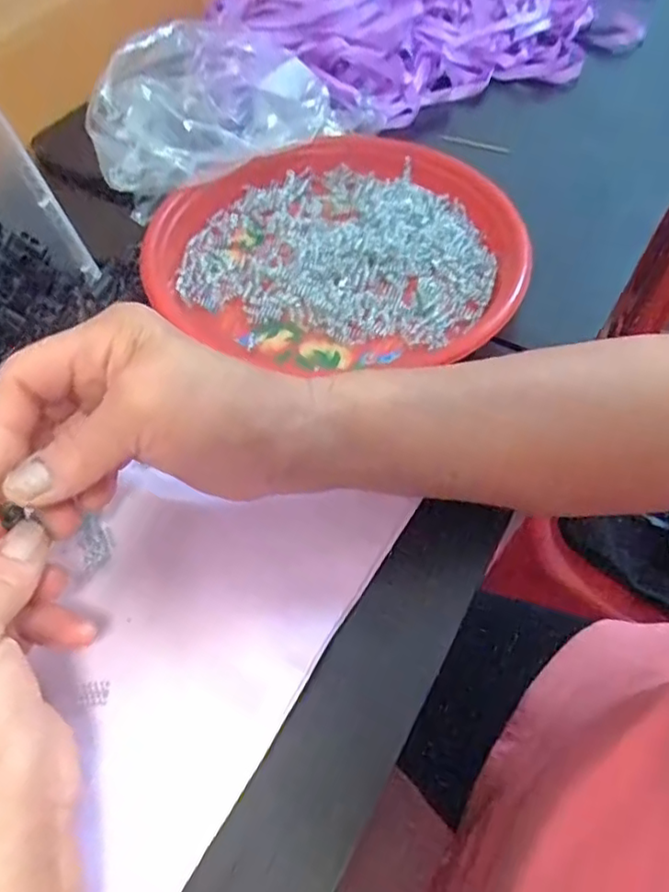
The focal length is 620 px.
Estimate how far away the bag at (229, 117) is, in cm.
44.6
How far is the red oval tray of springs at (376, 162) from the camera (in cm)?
41.0
